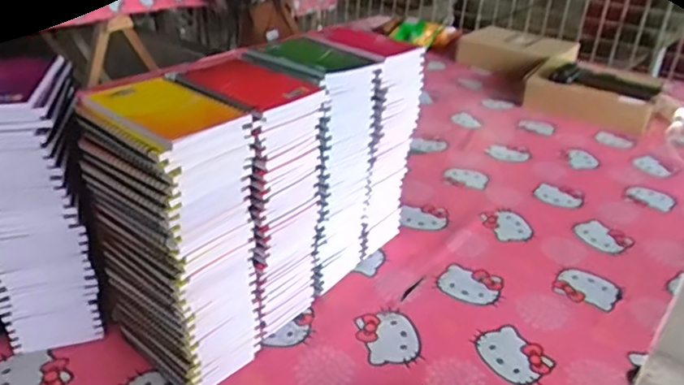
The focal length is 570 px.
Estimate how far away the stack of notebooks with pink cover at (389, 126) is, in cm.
76.9
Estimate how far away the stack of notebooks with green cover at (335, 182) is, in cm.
69.5
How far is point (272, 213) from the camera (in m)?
0.56
